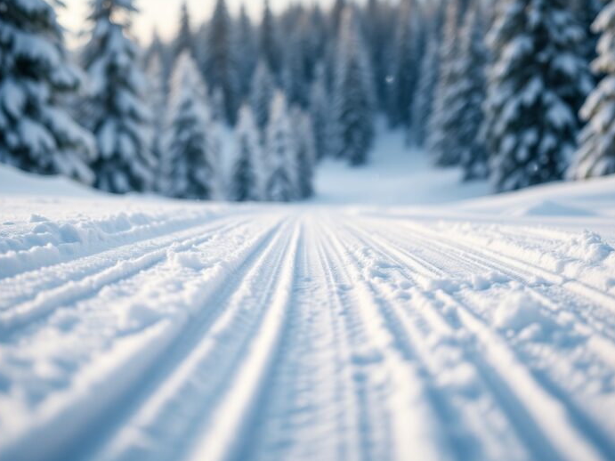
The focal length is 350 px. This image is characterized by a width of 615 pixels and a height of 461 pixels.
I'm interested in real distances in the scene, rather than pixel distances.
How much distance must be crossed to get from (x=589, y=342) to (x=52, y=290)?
9.05ft

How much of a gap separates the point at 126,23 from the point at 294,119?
1900 cm

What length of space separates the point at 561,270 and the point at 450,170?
93.1 feet

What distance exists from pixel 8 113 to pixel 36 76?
146cm

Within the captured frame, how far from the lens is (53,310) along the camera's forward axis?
5.88ft

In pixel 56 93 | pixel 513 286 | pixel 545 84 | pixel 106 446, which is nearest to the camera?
pixel 106 446

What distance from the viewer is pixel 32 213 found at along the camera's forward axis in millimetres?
4144

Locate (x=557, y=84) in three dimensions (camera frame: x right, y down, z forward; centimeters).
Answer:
(971, -565, 1396)

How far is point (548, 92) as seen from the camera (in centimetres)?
1365

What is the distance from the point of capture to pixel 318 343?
1748 mm

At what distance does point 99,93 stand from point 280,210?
9.43 metres

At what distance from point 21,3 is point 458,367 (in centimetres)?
1324

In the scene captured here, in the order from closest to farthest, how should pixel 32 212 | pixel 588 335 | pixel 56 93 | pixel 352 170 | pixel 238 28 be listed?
pixel 588 335, pixel 32 212, pixel 56 93, pixel 352 170, pixel 238 28

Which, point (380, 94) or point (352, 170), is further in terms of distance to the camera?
point (380, 94)

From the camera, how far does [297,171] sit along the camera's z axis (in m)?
30.3

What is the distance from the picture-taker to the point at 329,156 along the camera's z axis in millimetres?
46930

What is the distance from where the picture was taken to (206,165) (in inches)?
798

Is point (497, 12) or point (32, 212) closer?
point (32, 212)

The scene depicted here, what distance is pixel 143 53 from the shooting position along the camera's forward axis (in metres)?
15.6

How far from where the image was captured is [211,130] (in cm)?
2337

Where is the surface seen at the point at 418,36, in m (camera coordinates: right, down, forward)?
(17.40, -30.48, 55.88)

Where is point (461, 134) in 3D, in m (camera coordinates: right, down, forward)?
(10.77, -6.70, 25.05)
